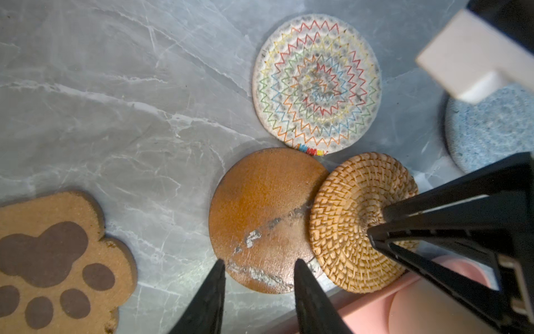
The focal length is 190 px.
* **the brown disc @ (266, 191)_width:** 8cm.
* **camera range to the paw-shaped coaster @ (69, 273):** 14cm.
